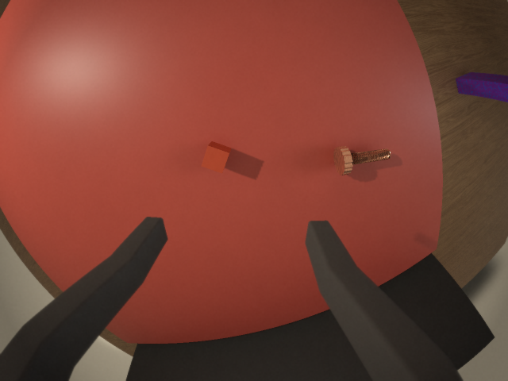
In this image, is pixel (x=282, y=24) less than 0.4 m from the tips of the fingers? (yes/no) Answer: yes
Could you estimate how far the block is from the fingertips of the gripper in metres? Leave out the unit. Answer: 0.163
How far must you still advance to be level with the bolt in metres? Leave out the unit. Answer: 0.155
Say whether pixel (x=419, y=183) is less than 0.6 m from the pincer tips. (yes/no) Answer: yes
What is the separation between the fingertips and pixel (x=369, y=198) in metres? Leave out the unit. Answer: 0.288
Is the gripper to the left of the bolt in the image? (yes/no) Answer: yes
